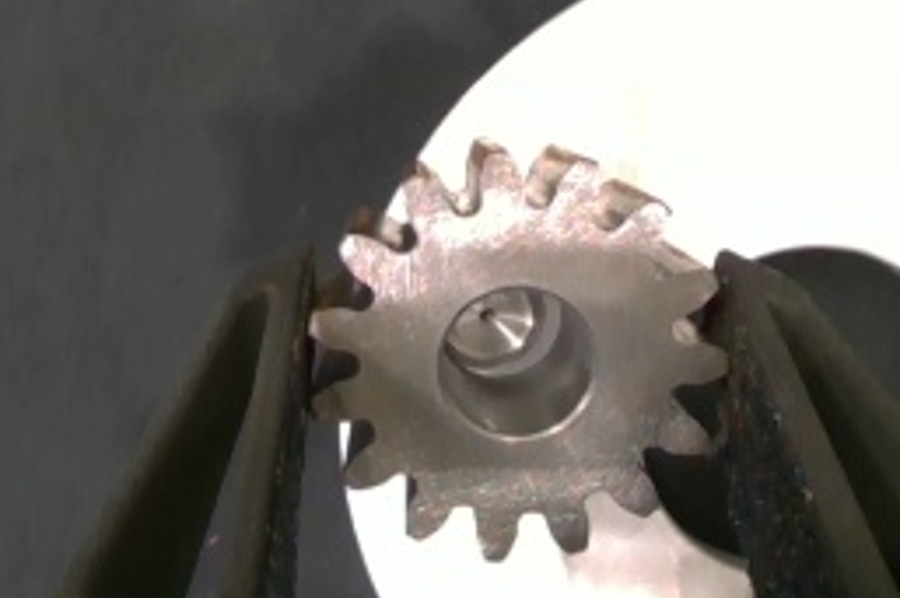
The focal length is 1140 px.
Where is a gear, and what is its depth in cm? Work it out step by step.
Location: (527, 344)
Edge pixels: (472, 505), (576, 160)
Size in the image = √((576 − 472)² + (505 − 160)²) = 360 px
True size ≈ 3.7 cm
Depth = focal length × true size ÷ size in the image = 1140 × 3.7 ÷ 360 = 11.7 cm
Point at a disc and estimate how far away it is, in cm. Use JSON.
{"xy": [782, 75], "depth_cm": 16.0}
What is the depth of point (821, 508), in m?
0.088
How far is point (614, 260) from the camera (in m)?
0.112
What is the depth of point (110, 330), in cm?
16.8
